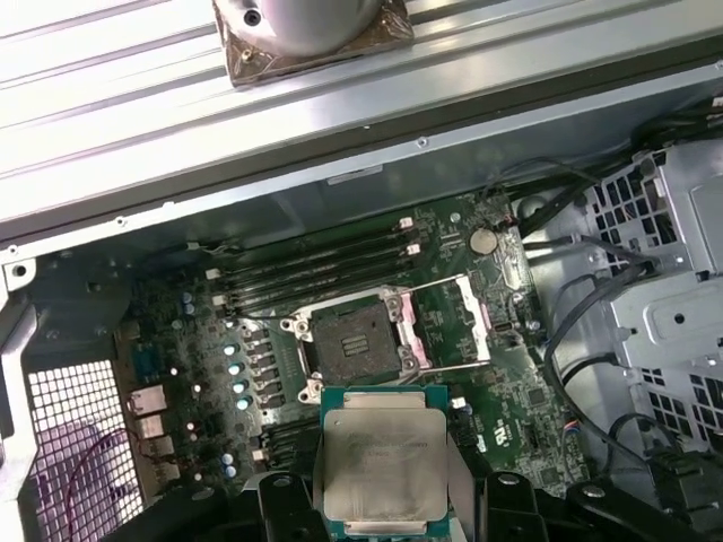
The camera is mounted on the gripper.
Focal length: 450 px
What distance is the spot at <324, 45> from the camera at?
Answer: approx. 14.2 inches
What distance is the spot at <521, 381> from the camera at?
Answer: approx. 13.2 inches
What distance is the spot at <599, 119> from the camera at?
Answer: approx. 9.7 inches
What distance is the spot at <679, 477> from the camera at?
Answer: approx. 10.1 inches
What distance is the spot at <597, 27> from the camera at?
Answer: approx. 14.9 inches
